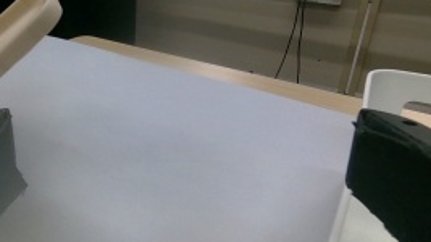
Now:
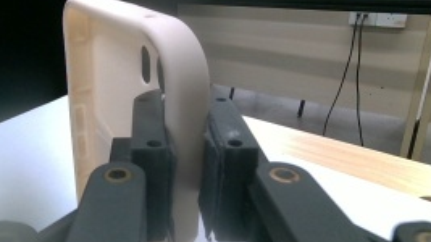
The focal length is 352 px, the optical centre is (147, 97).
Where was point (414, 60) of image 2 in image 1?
[346, 35]
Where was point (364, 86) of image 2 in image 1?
[303, 58]
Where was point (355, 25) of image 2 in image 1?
[299, 1]
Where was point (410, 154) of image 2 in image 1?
hidden
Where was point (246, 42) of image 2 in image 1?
[200, 14]
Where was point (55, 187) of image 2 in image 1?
[27, 108]
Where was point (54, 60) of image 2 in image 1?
hidden
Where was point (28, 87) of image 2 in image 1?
out of view
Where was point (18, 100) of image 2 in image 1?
out of view
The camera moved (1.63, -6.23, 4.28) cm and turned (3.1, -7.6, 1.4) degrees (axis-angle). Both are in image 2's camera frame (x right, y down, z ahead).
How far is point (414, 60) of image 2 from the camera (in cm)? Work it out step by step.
Match in image 1: (346, 35)
Lens distortion: small
Without the rotation = (346, 35) rotated by (-3.1, 7.6, -1.4) degrees = (409, 44)
Parallax in y = 44 - 60 = -16 px
Pixels from centre = 44 - 97 = -53 px
Depth = (focal length · move down - pixels from centre · move ahead) / parallax = (352 · (-6.23) - (-53) · 4.28) / (-16) = (-2192.96 - (-226.84)) / (-16) = -1966.12 / (-16) = 122.9 cm
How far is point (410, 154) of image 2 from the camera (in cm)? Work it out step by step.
Match in image 1: hidden, so can't triangulate
Estimated depth ≈ 131.8 cm
